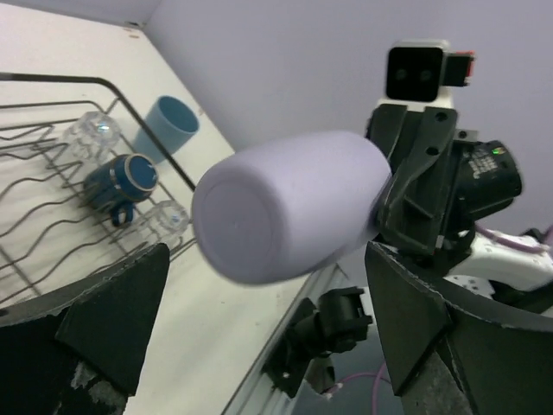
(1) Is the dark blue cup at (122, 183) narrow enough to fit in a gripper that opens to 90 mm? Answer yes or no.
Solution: Yes.
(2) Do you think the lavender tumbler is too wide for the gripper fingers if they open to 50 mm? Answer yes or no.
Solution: Yes.
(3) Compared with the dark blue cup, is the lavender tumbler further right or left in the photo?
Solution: Right.
